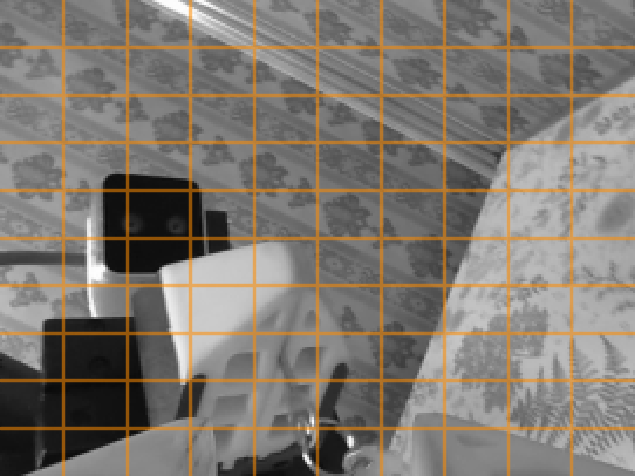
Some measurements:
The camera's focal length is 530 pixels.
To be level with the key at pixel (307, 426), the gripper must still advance 4 centimeters.
